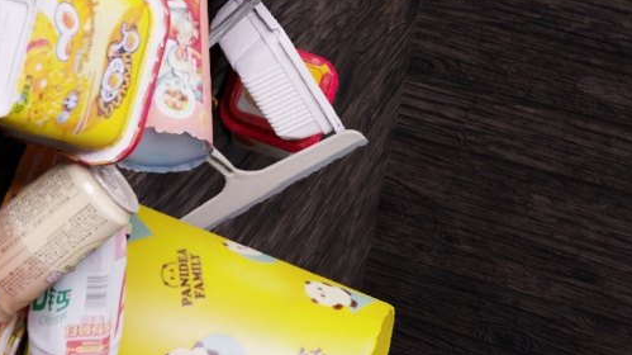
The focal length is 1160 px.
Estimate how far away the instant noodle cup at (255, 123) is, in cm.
132.1
